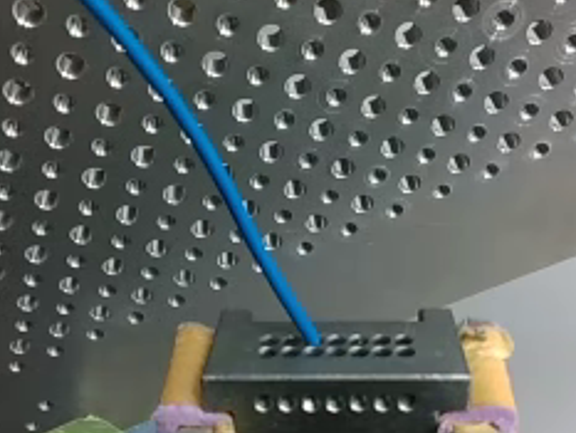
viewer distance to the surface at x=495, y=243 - 12.3 in
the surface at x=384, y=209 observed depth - 11.6 in
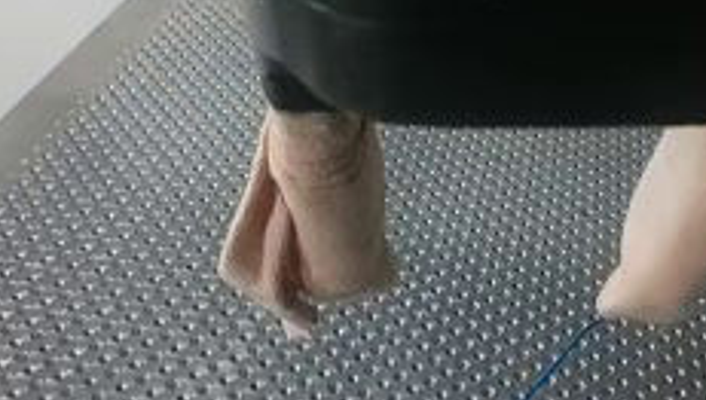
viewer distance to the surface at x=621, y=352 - 25.2 in
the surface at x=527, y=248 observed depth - 28.8 in
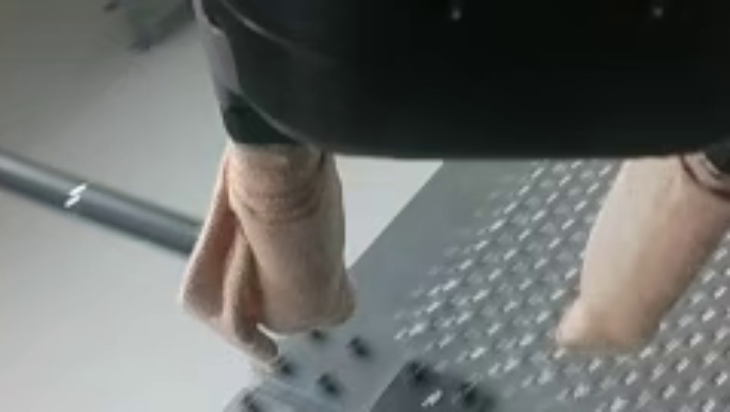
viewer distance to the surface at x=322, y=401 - 19.2 in
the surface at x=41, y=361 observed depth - 59.9 in
